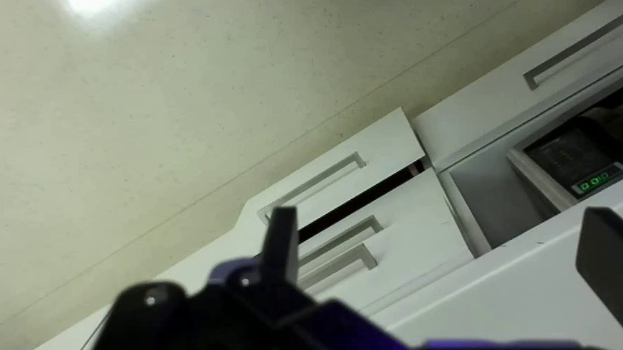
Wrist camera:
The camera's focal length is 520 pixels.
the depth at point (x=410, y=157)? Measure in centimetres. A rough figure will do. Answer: 98 centimetres
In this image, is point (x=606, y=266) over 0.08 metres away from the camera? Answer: Yes
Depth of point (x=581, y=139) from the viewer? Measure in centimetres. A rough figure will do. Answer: 78 centimetres
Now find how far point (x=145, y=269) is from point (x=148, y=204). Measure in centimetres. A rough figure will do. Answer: 22 centimetres
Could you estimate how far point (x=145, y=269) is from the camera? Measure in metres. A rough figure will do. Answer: 1.68 metres
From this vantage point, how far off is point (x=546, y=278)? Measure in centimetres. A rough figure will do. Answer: 52 centimetres
